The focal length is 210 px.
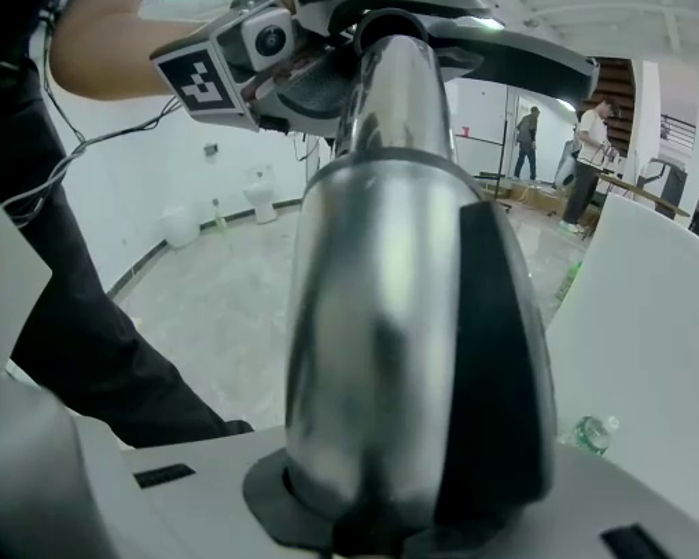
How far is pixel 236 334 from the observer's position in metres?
0.918

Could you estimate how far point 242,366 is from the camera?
75.3 centimetres

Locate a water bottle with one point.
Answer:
(589,433)

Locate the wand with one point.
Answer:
(398, 294)

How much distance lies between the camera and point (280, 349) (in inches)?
31.40

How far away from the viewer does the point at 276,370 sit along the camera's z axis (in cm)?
71.4

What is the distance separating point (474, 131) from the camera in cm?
186.9

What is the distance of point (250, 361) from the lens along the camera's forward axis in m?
0.764
